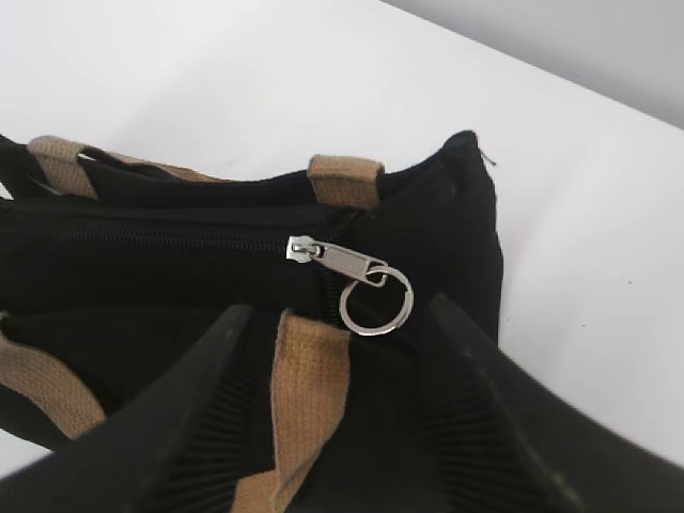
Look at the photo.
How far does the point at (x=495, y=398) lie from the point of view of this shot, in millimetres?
I'd say 80 mm.
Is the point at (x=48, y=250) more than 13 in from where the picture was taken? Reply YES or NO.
NO
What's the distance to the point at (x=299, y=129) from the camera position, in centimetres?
41.4 cm from the camera.
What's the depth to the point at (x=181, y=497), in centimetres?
The depth is 6.6 cm.
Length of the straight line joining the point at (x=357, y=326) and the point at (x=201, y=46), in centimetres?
They're about 38.4 cm apart.
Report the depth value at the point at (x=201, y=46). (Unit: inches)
Roughly 18.5 in from the viewpoint.
